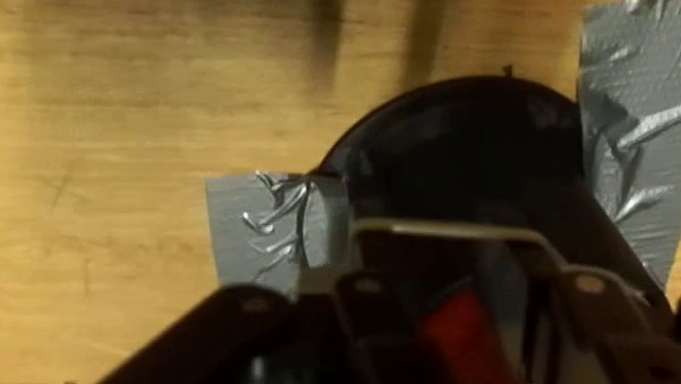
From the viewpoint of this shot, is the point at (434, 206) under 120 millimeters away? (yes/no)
no

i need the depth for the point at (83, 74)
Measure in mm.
It's 212 millimeters away.

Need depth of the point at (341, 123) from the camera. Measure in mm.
235 millimeters from the camera.

